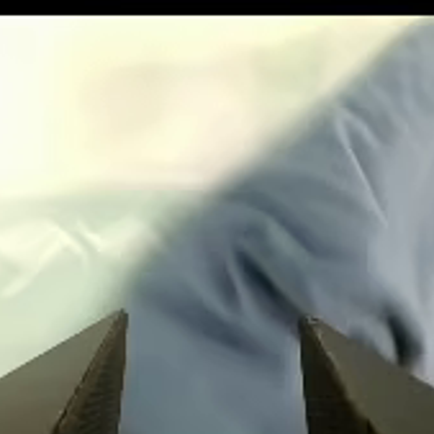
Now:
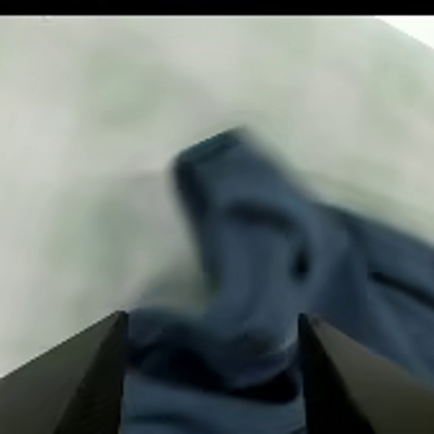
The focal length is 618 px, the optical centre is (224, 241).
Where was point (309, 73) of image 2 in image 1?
out of view
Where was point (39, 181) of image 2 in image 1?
out of view
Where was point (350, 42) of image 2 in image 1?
out of view
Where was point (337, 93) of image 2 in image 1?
out of view
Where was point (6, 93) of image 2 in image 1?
out of view
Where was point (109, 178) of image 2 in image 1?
out of view
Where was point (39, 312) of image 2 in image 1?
out of view
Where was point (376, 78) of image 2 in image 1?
out of view
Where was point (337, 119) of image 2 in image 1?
out of view
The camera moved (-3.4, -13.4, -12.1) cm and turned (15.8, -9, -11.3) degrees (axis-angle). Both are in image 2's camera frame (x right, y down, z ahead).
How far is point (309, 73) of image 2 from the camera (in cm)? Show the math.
Same point in image 1: out of view, so can't triangulate
Depth by eye ≈ 35.1 cm
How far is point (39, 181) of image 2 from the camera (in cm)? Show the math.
Same point in image 1: out of view, so can't triangulate
Depth by eye ≈ 29.6 cm
